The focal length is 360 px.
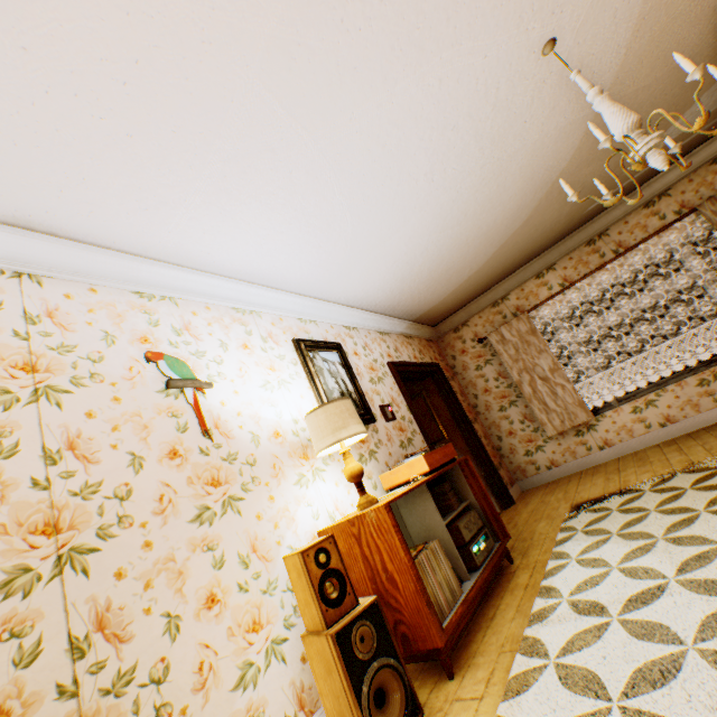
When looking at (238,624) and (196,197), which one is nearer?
(238,624)

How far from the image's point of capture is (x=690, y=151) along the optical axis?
188 inches

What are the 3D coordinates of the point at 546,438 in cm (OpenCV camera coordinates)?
(301, 129, 575)

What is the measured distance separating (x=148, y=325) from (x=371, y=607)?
2261 mm

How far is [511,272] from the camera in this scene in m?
6.00

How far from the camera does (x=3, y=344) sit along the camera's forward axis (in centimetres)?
181

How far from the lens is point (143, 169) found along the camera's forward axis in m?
2.07

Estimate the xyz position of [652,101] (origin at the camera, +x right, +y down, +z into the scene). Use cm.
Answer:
(285, -249, 348)

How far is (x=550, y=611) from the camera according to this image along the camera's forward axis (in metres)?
2.13

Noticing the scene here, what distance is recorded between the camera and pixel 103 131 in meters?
1.82

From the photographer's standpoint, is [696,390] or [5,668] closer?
[5,668]

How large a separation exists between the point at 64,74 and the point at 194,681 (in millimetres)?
2798

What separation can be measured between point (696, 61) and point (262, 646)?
18.6 feet

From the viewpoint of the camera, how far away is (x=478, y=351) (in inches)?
252

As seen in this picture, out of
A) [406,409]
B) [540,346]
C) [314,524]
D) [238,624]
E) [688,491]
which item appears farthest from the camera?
[540,346]

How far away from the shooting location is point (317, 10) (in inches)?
68.7

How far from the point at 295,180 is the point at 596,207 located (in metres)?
4.70

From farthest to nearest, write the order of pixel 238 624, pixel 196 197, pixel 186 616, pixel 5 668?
1. pixel 196 197
2. pixel 238 624
3. pixel 186 616
4. pixel 5 668

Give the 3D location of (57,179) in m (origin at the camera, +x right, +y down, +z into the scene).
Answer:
(-1.62, -0.96, 1.93)

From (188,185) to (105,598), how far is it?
7.43ft

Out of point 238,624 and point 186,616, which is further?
point 238,624

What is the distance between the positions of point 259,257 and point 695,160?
5858 millimetres

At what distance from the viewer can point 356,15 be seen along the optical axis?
1830 millimetres
